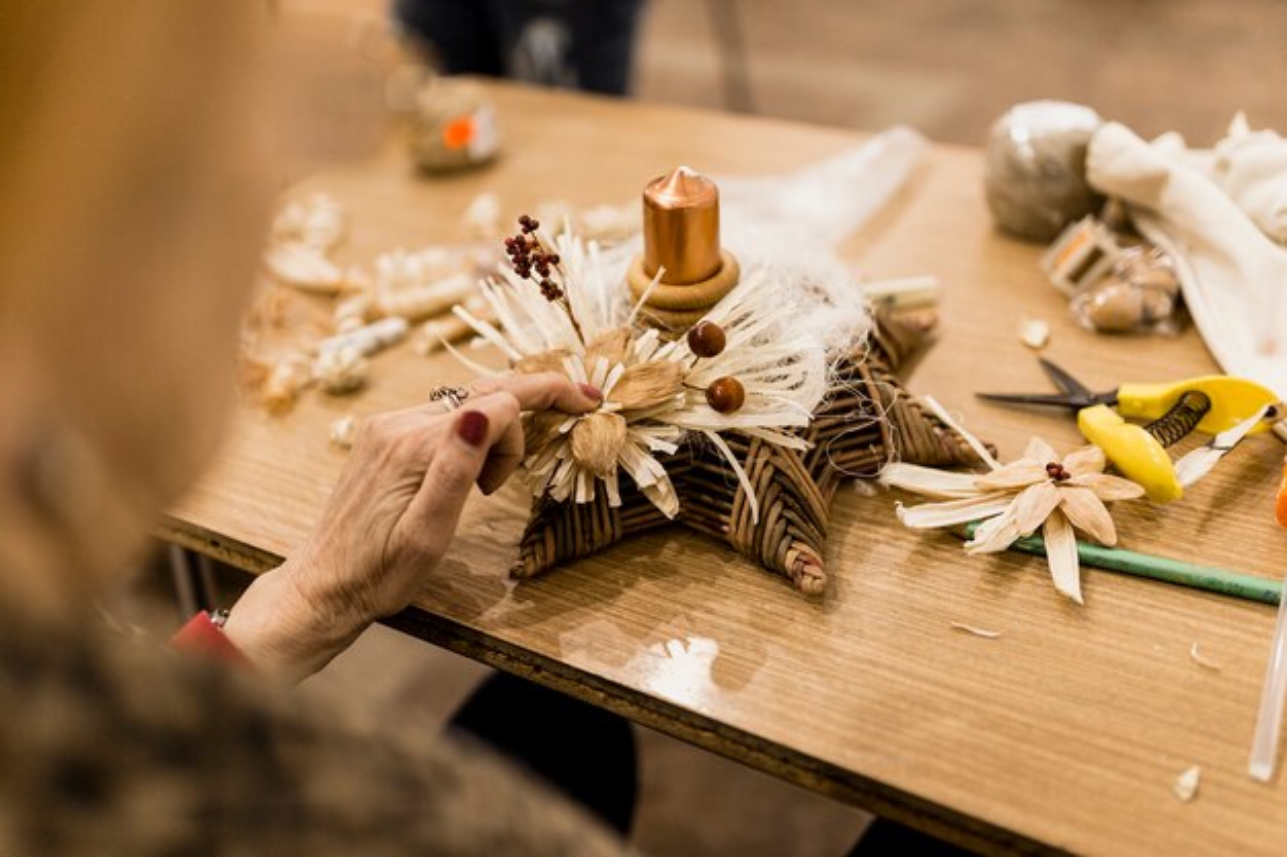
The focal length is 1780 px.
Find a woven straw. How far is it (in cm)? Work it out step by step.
Location: (771, 475)
Endpoints: (512, 574), (928, 414)
Size in the image = sqrt((928 - 512)**2 + (574 - 414)**2) = 446 px
Real size ~ 20.6 cm
Depth = focal length * real size / size in the image = 1780 * 20.6 / 446 = 82.2 cm
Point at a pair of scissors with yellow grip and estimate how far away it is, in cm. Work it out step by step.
Location: (1160, 412)
Endpoints: (979, 397), (1267, 422)
Size in the image = sqrt((1267 - 979)**2 + (422 - 397)**2) = 289 px
Real size ~ 13.8 cm
Depth = focal length * real size / size in the image = 1780 * 13.8 / 289 = 85.0 cm
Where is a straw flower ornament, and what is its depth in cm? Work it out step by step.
Location: (640, 373)
Endpoints: (455, 311), (809, 418)
Size in the image = sqrt((809 - 455)**2 + (418 - 311)**2) = 370 px
Real size ~ 17.0 cm
Depth = focal length * real size / size in the image = 1780 * 17.0 / 370 = 81.8 cm
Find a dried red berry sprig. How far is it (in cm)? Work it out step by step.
Location: (539, 266)
Endpoints: (519, 216), (584, 340)
Size in the image = sqrt((584 - 519)**2 + (340 - 216)**2) = 140 px
Real size ~ 6.4 cm
Depth = focal length * real size / size in the image = 1780 * 6.4 / 140 = 81.4 cm
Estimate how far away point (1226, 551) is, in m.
0.800
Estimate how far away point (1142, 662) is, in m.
0.754
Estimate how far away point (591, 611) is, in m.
0.805
